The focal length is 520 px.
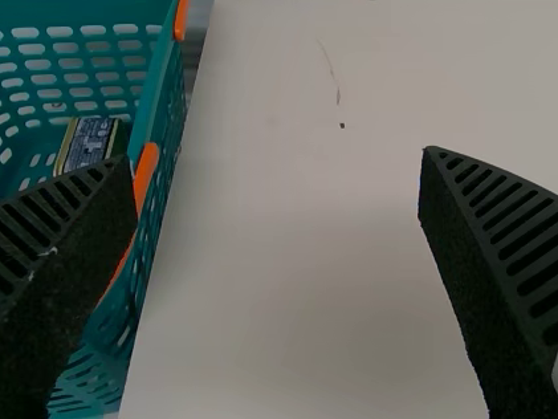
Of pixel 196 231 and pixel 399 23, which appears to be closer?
pixel 196 231

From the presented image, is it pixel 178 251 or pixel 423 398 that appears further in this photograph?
pixel 178 251

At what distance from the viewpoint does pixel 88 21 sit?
1.631ft

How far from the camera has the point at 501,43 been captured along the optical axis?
18.46 inches

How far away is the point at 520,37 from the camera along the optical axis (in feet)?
1.548

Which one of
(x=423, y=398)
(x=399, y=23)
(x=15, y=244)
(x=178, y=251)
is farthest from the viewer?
(x=399, y=23)

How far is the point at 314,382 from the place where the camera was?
294 mm

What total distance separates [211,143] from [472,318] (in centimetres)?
33.1

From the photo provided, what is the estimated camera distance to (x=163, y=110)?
362 millimetres

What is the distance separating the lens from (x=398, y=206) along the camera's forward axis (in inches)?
14.27

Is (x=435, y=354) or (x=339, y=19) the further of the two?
(x=339, y=19)

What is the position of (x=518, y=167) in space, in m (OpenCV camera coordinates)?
(0.182, -0.031, 0.378)

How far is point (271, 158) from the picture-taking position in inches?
15.60

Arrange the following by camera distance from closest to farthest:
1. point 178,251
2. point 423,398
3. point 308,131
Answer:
point 423,398, point 178,251, point 308,131

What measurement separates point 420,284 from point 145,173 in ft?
0.597

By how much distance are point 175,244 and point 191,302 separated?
46 mm

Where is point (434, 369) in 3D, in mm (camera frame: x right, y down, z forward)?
(88, 90, 294)

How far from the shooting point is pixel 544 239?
3.61 inches

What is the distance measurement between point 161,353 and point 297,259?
10.0 cm

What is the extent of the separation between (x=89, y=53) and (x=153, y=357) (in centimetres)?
34.7

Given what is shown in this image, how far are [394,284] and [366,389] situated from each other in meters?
0.068

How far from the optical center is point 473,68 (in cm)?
44.8

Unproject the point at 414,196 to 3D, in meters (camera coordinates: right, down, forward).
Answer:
(0.097, -0.009, 0.366)
